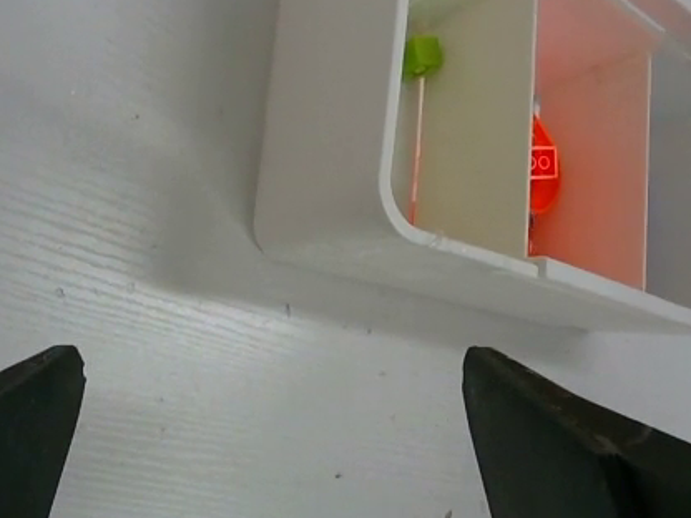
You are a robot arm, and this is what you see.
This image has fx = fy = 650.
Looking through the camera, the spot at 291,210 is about 0.222 meters away.
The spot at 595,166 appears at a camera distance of 0.330 meters.
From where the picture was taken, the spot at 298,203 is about 0.218 meters away.
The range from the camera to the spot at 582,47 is 0.324 meters.
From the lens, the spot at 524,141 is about 0.257 meters away.
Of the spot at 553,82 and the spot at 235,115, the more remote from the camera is the spot at 553,82.
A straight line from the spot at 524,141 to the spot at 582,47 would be 0.098 meters long.
